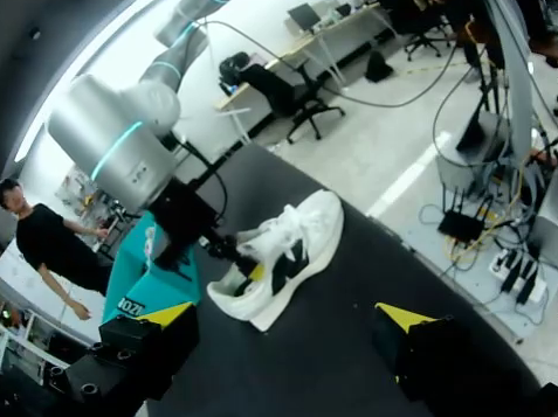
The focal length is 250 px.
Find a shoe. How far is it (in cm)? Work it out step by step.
Pixel: (294, 244)
Edges: (225, 311), (335, 195)
Size in pixels = √((335 - 225)² + (311 - 195)²) = 160 px
Real size ≈ 27.6 cm
Depth = focal length × real size / size in pixels = 250 × 27.6 / 160 = 43.1 cm
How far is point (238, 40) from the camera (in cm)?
262.6
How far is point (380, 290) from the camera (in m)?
0.334
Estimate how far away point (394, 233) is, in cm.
122.3
